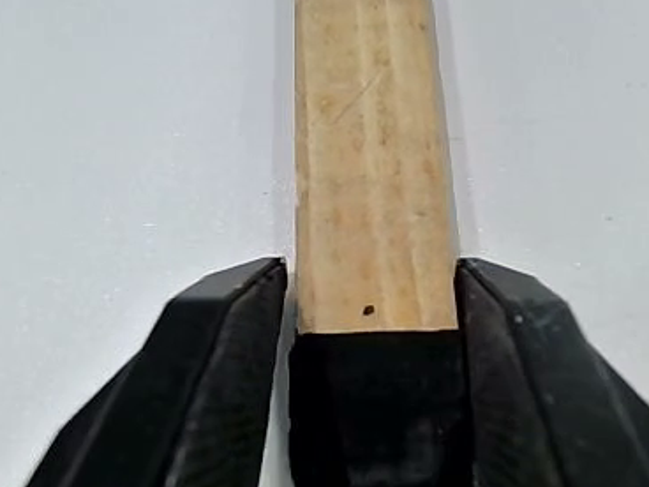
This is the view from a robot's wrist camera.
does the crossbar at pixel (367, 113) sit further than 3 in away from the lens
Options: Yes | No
Yes
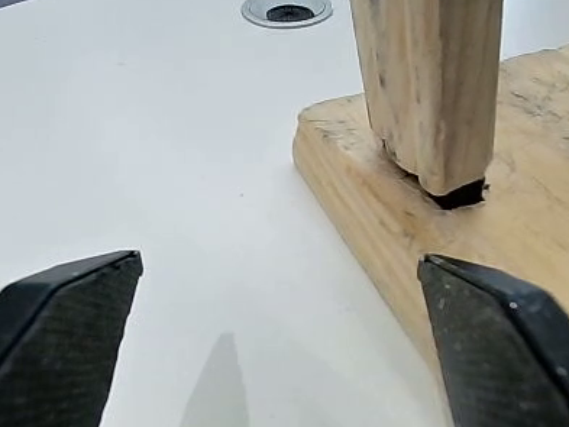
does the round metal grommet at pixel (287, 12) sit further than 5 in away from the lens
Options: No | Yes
Yes
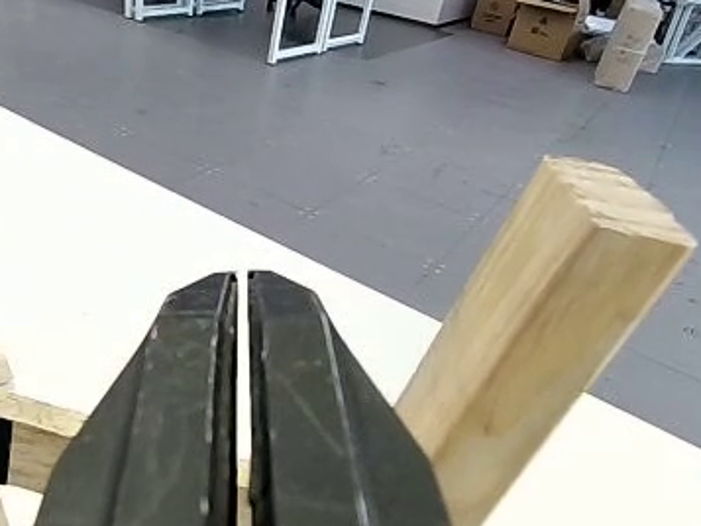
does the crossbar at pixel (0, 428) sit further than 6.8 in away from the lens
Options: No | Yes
No
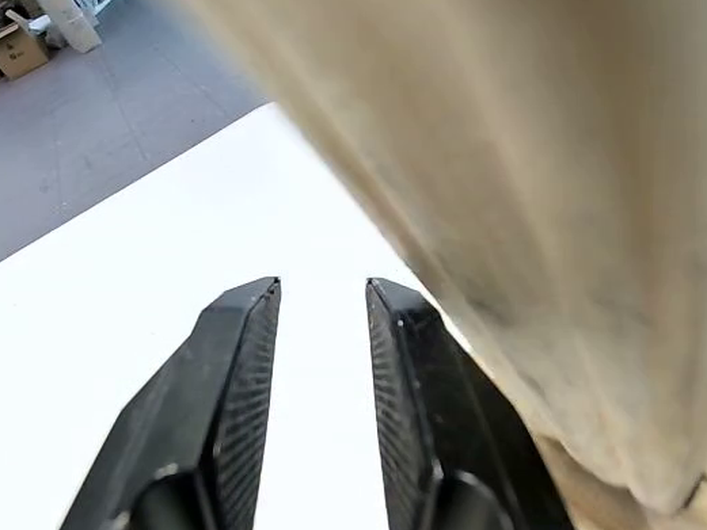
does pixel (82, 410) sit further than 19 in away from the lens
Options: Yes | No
No
